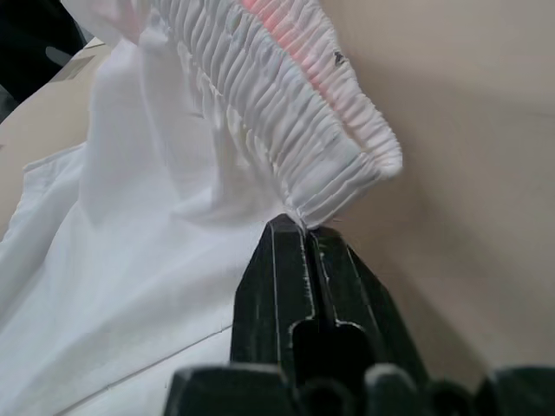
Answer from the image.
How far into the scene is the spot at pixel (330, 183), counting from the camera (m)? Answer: 0.073 metres
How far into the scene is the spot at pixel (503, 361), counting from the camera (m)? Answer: 0.082 metres
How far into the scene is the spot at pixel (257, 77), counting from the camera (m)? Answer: 0.088 metres
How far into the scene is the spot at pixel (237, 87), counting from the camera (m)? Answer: 0.093 metres
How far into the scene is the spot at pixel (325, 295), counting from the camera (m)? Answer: 0.063 metres
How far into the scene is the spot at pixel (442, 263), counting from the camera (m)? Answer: 0.097 metres
